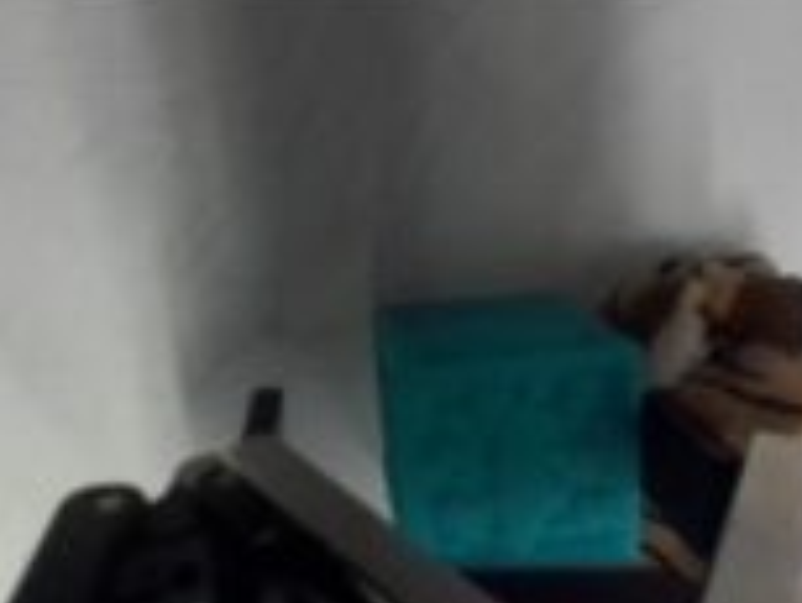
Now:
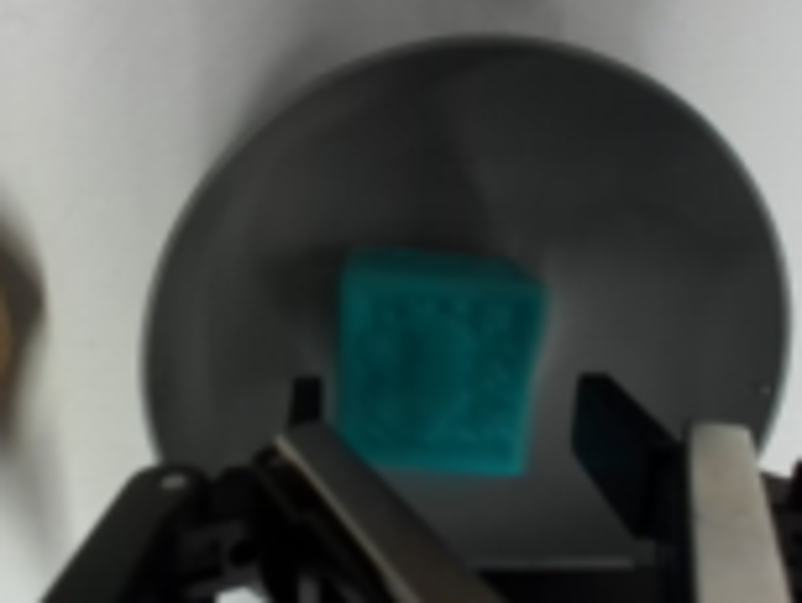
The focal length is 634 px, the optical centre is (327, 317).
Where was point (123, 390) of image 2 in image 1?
out of view
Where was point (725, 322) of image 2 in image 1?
out of view
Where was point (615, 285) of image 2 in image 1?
out of view
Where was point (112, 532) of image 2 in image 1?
on the gripper
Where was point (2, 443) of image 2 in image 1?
out of view
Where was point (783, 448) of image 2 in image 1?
out of view
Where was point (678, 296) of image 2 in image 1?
out of view
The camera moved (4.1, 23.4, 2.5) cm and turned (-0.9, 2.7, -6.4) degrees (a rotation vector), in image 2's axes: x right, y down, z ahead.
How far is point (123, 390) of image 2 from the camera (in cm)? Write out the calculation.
In image 1: out of view, so can't triangulate
Depth ≈ 22.1 cm
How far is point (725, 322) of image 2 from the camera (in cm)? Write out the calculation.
In image 1: out of view, so can't triangulate
Depth ≈ 18.9 cm
